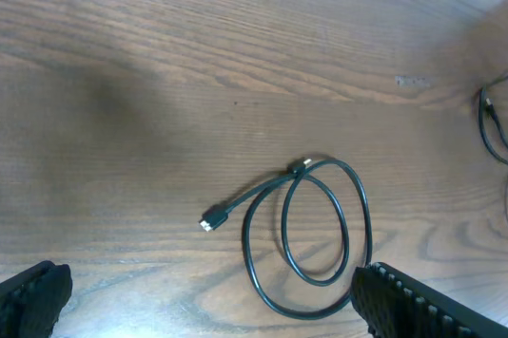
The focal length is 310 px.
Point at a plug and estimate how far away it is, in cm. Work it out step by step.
Position in the image: (215, 216)
Edges: (202, 227), (224, 208)
Size in pixels = sqrt((224 - 202)**2 + (227 - 208)**2) = 29 px
True size ~ 2.8 cm
Distance = focal length * true size / size in pixels = 310 * 2.8 / 29 = 29.9 cm
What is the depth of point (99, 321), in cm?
24.5
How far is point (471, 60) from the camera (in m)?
0.577
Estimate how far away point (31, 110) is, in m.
0.259
